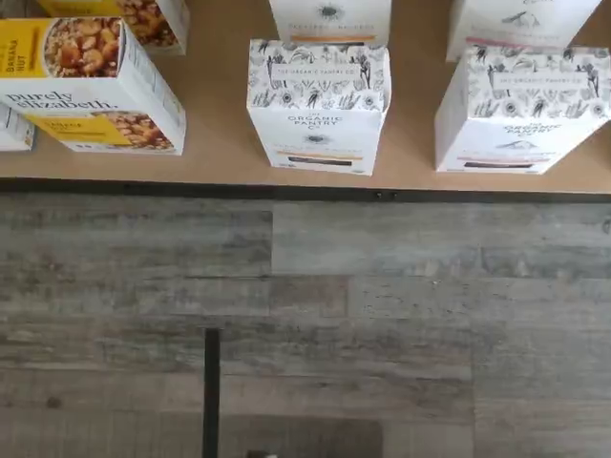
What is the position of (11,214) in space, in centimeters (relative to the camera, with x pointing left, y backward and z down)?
(39.6, -76.2, -3.3)

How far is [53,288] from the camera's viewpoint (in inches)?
29.22

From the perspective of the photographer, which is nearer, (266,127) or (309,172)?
(266,127)

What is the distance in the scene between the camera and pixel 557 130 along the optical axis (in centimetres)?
51.2

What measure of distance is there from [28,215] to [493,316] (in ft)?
1.997

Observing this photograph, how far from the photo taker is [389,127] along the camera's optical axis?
68.0cm

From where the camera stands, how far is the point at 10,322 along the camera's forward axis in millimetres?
738

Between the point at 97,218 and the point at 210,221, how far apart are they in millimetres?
148

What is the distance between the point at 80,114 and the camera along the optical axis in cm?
56.4

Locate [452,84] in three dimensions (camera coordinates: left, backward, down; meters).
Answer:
(-0.135, -0.559, -0.150)

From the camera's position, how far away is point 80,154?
692 millimetres

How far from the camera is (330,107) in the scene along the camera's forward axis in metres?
0.494

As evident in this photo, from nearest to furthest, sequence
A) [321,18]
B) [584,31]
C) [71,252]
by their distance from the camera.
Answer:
[321,18]
[584,31]
[71,252]

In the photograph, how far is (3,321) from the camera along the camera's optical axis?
2.426 ft

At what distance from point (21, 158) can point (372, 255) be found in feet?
1.452

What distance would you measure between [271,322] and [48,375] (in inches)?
11.29

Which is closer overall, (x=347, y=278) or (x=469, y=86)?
(x=469, y=86)

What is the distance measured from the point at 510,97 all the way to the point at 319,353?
375 millimetres

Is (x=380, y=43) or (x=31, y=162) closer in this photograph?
(x=380, y=43)

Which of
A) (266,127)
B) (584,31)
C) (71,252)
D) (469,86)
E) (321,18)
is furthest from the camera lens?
(71,252)

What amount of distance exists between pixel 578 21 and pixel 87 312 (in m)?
0.648

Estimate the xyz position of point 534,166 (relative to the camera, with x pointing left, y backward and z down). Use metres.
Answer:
(-0.236, -0.621, -0.078)

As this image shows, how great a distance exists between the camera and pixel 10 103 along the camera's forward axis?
1.787 feet
